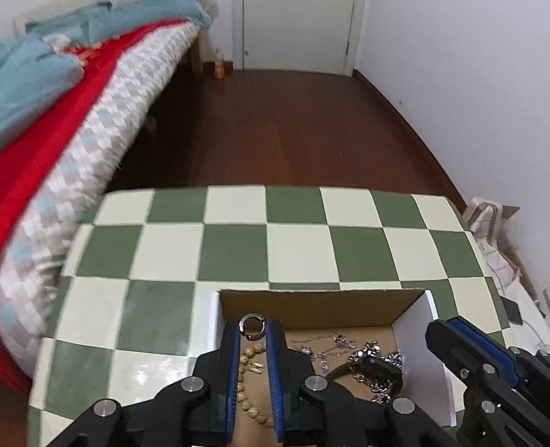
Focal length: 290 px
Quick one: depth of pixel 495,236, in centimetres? 67.9 centimetres
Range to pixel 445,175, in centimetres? 111.2 centimetres
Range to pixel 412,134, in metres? 1.352 metres
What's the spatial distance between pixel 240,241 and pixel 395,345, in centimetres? 19.8 centimetres
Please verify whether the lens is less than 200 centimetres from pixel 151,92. Yes
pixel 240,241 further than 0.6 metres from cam No
